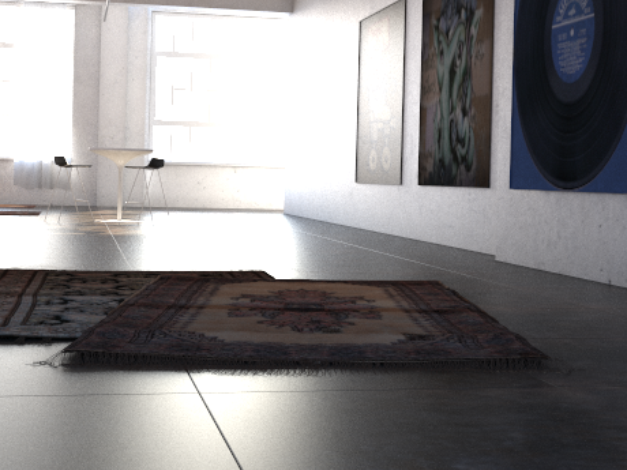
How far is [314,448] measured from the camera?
2824mm

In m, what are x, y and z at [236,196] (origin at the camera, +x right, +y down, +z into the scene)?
(-1.49, -0.75, 23.60)

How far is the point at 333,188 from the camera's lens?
1714 cm

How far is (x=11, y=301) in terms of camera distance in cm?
565

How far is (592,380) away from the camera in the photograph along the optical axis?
386 cm

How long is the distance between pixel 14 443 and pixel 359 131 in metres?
12.9

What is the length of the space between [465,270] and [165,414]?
218 inches

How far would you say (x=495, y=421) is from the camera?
3175 mm

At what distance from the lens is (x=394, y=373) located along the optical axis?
3.92 metres

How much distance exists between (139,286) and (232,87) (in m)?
17.3

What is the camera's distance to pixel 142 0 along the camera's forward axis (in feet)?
66.2

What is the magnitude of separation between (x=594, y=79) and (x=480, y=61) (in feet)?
10.1

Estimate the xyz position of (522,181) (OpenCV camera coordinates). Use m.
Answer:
(1.60, -0.41, 9.13)

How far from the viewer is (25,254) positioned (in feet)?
30.3

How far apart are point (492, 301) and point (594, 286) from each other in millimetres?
1327

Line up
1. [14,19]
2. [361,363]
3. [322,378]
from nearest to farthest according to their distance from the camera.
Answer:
1. [322,378]
2. [361,363]
3. [14,19]

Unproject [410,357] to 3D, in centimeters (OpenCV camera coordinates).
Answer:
(34, 42, 414)

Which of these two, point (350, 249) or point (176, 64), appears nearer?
point (350, 249)

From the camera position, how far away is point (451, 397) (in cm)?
352

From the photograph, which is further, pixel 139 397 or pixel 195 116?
pixel 195 116

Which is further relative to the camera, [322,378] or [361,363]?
[361,363]

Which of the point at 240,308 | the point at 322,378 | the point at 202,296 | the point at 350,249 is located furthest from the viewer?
the point at 350,249

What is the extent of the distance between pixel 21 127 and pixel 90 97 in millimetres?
1381
